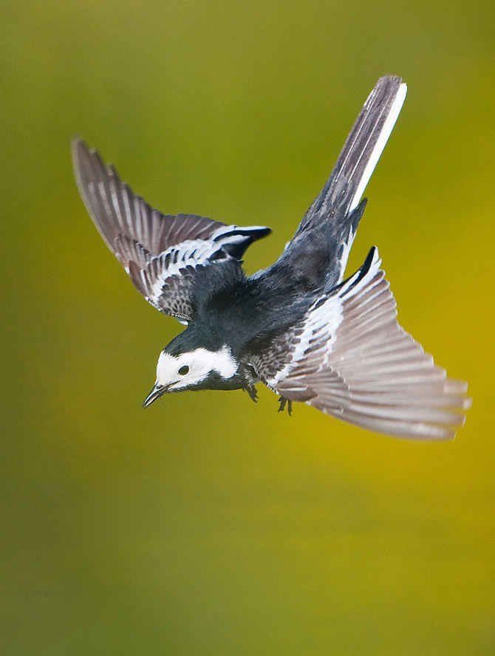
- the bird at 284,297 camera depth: 44cm
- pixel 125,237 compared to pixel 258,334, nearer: pixel 258,334
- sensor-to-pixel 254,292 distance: 44cm
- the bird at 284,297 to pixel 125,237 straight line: 9cm
